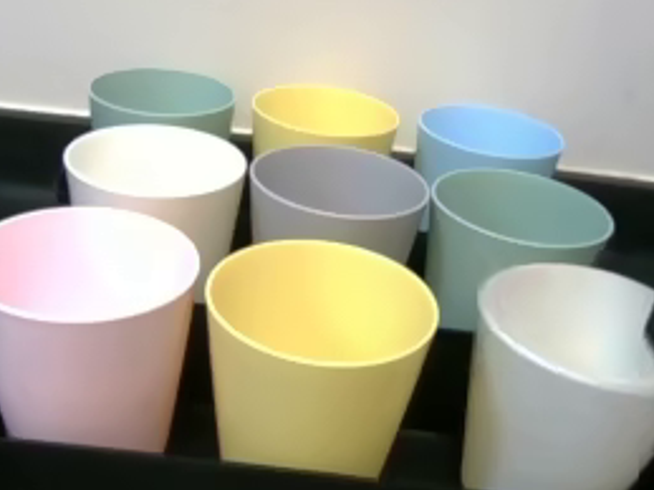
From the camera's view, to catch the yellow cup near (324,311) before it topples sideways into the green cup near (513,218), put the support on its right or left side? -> right
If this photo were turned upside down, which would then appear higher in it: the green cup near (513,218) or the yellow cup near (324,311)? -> the yellow cup
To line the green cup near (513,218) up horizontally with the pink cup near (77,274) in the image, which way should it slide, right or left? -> left
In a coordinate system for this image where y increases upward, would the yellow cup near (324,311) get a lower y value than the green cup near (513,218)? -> yes
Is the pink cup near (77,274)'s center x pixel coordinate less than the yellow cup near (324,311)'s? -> yes
